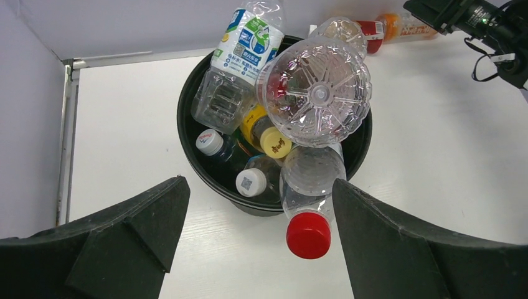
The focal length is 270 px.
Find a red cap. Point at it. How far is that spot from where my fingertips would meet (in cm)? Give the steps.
Where the fingertips would meet: at (258, 182), depth ≈ 14.9 cm
Red cap: at (309, 227), depth ≈ 18.6 cm
Forward = object depth - fingertip depth = 18.6 - 14.9 = 3.7 cm
Right of the fingertips ≈ 3.3 cm
Down from the fingertips ≈ 3.5 cm
Distance = √(forward² + right² + down²) = √(3.7² + 3.3² + 3.5²) = 6.1 cm
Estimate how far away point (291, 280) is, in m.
0.51
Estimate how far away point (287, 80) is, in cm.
15.6
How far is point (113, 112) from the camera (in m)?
0.61
